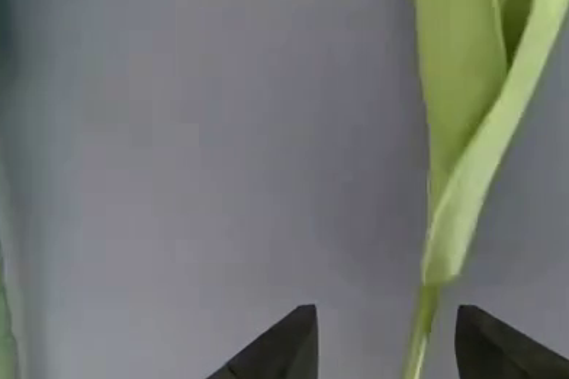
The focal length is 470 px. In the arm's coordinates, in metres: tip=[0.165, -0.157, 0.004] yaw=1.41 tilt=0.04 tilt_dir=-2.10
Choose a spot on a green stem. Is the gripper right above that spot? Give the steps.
Green stem: pixel (414, 365)
Spot straight below the gripper: (387, 301)
Gap right in the picture ≈ 0.008 m
Gap up in the picture ≈ -0.020 m
Picture right, in the arm's axes = (cos(yaw), sin(yaw)) = (cos(1.41), sin(1.41)) = (0.160, 0.987)
Picture up, in the arm's axes = (-sin(yaw), cos(yaw)) = (-0.987, 0.160)
Move = gap right × picture right + gap up × picture up = 0.008 × (0.160, 0.987) + (-0.020) × (-0.987, 0.160) = (0.021, 0.005) m
Target = tip + move = (0.165, -0.157) + (0.021, 0.005) = (0.186, -0.152) m
Length of the move = √(0.021² + 0.005²) = 0.022 m
Lined up (within 0.02 m)? 0.022 ≥ 0.02, so no
